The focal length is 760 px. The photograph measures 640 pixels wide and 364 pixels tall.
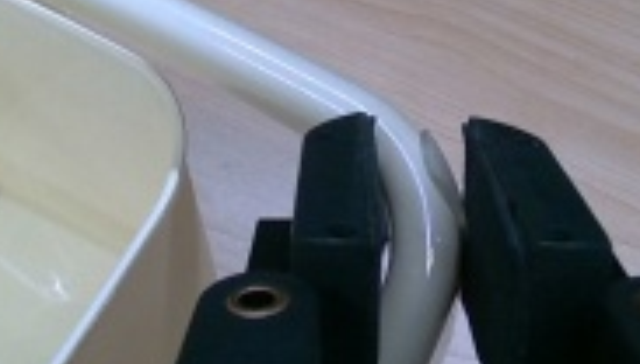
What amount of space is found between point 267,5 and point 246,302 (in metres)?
0.282

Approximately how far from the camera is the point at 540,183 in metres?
0.085

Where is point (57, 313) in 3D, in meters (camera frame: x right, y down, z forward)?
(-0.091, 0.045, 0.273)

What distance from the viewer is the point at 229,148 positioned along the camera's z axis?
0.304m

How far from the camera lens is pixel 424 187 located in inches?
3.72

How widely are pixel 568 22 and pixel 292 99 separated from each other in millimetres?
262

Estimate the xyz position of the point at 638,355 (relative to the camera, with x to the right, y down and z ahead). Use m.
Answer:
(0.027, 0.015, 0.064)

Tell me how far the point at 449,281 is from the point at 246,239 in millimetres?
197

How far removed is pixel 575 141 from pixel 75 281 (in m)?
0.198

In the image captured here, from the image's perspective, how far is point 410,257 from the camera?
3.62 inches

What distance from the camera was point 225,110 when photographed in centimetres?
31.4

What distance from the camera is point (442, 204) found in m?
0.095

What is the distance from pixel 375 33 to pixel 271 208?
0.309 feet

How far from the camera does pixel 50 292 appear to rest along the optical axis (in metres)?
0.276

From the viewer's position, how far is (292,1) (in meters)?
0.340

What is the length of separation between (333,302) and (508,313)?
0.060ft

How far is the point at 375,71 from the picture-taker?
32.0cm

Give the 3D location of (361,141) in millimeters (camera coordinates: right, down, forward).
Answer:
(5, -5, 91)
